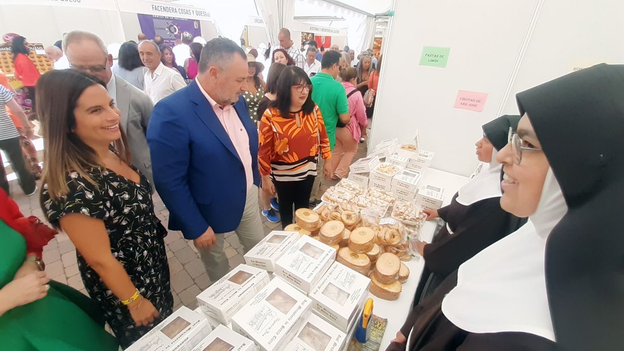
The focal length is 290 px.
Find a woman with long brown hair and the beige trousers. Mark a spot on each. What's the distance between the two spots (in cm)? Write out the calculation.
Woman with long brown hair: pixel (102, 203), depth ~ 88.0 cm
Beige trousers: pixel (244, 235), depth ~ 159.1 cm
Difference in the image plane ~ 35.7 cm
Depth difference = 159.1 - 88.0 = 71.1 cm
Distance = sqrt(difference in the image plane**2 + depth difference**2) = sqrt(35.7**2 + 71.1**2) = 79.6 cm
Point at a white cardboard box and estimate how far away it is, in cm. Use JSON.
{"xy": [174, 333], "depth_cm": 79.4}
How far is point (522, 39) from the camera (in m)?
1.554
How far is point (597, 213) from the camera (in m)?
0.527
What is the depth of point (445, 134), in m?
1.946
